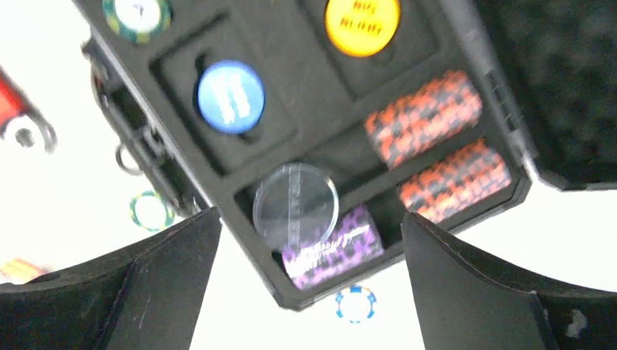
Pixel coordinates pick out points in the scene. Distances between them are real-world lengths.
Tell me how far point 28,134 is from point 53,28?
93 millimetres

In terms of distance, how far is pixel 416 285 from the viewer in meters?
0.124

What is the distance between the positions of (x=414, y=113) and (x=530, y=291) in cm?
16.5

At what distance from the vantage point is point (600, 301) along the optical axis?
4.1 centimetres

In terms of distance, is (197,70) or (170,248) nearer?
(170,248)

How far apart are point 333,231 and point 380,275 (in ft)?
0.344

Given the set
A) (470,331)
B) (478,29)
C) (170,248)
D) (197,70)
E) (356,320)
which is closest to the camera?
(470,331)

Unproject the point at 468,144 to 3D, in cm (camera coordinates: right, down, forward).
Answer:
(10.9, -2.0, 22.9)

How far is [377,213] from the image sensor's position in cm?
26.3

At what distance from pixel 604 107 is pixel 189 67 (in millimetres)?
264

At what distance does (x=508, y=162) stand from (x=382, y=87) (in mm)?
102

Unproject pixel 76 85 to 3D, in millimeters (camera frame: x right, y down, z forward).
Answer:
(-193, -75, 291)

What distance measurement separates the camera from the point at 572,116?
0.211 metres

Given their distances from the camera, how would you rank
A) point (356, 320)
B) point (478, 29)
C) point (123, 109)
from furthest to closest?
point (356, 320) > point (123, 109) > point (478, 29)

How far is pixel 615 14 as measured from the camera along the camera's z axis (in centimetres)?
17.0

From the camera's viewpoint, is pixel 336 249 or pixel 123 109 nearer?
pixel 336 249

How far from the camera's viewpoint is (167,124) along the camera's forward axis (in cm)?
23.8

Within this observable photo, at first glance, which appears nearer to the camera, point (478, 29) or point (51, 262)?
point (478, 29)

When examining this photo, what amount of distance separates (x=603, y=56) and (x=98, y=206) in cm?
39.2

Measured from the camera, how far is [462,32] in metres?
0.212

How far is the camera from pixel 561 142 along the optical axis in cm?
22.3

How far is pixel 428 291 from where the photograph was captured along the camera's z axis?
0.360 feet

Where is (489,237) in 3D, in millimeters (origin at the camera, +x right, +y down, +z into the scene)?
(162, 56, 300)
